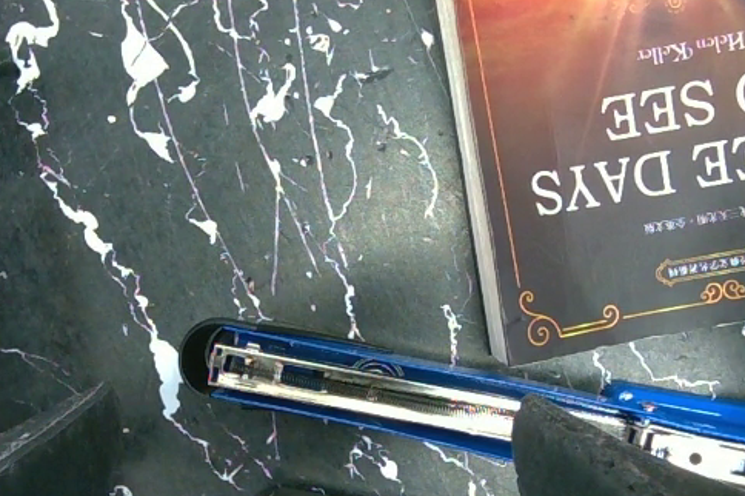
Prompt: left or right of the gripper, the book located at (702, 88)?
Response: right

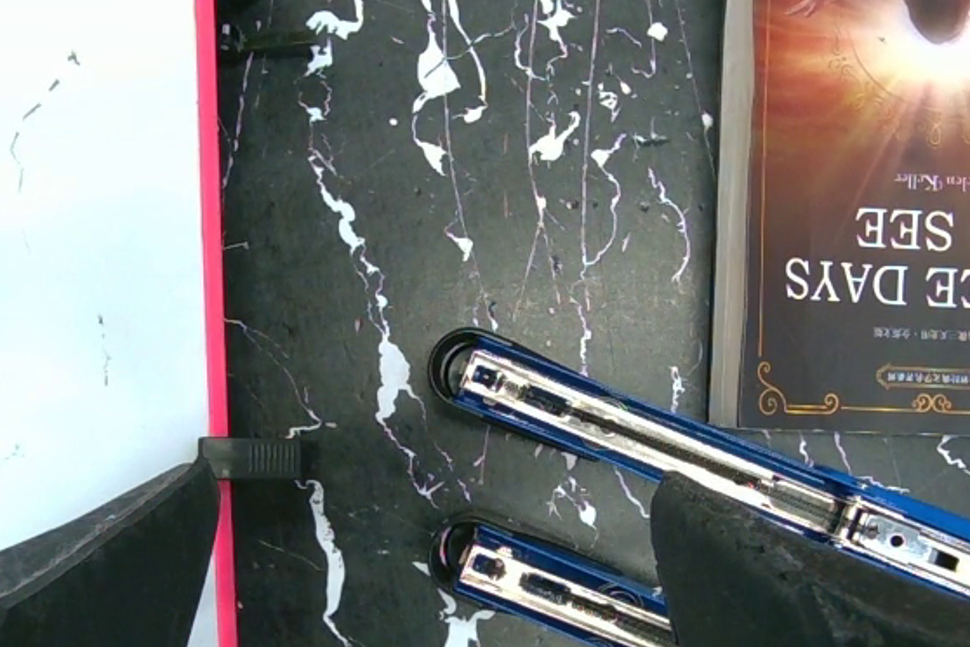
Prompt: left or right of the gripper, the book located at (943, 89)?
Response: right

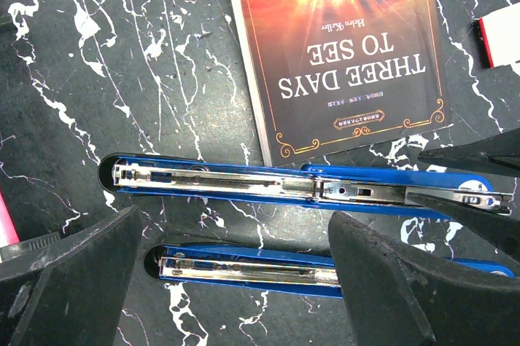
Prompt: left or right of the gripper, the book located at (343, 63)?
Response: right

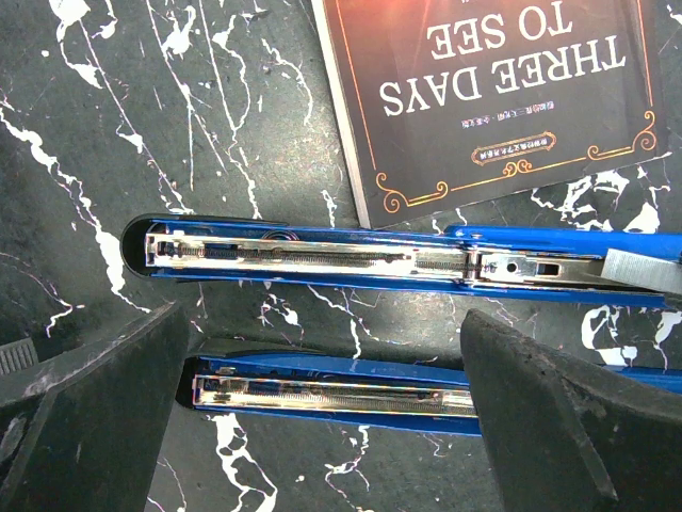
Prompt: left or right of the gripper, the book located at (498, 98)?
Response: right

